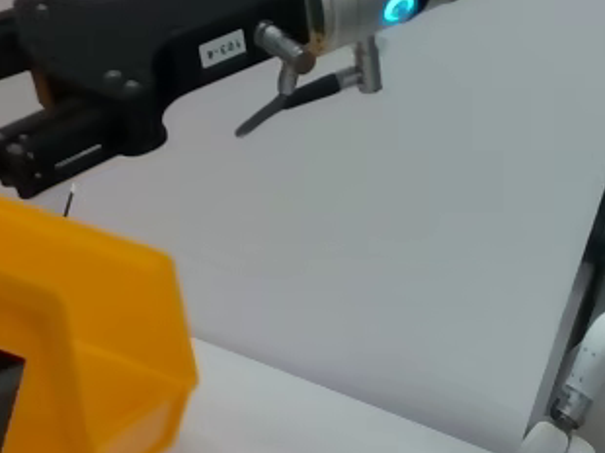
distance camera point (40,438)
0.514 m
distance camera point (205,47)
0.439 m
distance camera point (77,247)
0.637 m
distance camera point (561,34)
0.858 m
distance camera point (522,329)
0.886 m
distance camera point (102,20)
0.429 m
